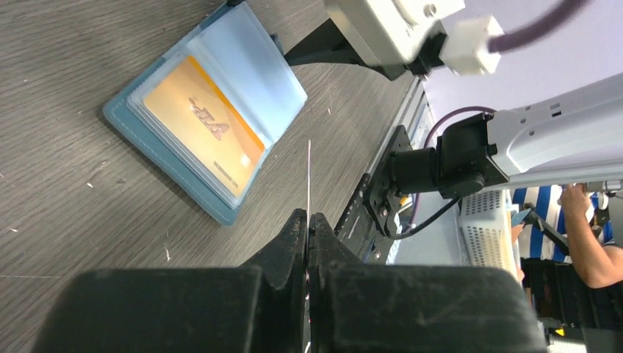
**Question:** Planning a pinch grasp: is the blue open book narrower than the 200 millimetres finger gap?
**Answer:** Yes.

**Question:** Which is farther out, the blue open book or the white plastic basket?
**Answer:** The white plastic basket.

